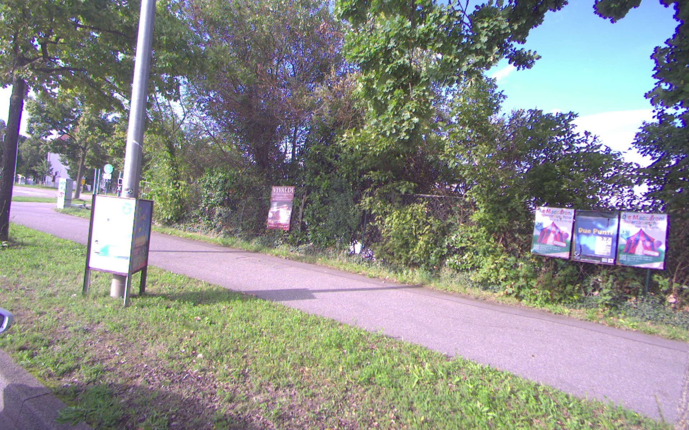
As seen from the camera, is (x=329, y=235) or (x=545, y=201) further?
(x=329, y=235)

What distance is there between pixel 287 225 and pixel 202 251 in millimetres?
2282

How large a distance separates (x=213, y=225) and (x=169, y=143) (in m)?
3.52

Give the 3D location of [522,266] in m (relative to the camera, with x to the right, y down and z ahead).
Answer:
(3.32, 0.76, 6.67)

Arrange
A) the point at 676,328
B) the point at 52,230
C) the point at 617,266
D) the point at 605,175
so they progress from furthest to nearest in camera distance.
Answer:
the point at 52,230
the point at 605,175
the point at 617,266
the point at 676,328

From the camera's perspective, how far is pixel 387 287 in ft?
22.5

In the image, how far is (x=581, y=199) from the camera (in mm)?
6334

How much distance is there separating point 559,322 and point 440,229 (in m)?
2.79

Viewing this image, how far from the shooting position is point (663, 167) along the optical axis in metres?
6.65

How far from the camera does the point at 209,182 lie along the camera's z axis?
37.9 ft

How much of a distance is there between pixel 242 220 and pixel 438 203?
5756 millimetres

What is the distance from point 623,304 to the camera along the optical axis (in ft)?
19.1

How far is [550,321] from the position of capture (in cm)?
542

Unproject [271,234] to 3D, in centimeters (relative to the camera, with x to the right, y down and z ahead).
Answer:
(-211, 27, 1001)

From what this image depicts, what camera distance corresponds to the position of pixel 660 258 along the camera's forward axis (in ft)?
18.6

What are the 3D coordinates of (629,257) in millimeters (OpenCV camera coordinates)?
(4692, 526, 5858)

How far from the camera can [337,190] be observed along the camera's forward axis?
9.36 metres

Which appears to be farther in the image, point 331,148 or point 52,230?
point 52,230

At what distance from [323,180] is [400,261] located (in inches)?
119

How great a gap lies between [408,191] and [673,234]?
461 cm

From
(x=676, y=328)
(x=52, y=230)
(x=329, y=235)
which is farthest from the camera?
(x=52, y=230)

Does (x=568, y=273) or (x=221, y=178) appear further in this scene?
(x=221, y=178)

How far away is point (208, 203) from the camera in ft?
38.3
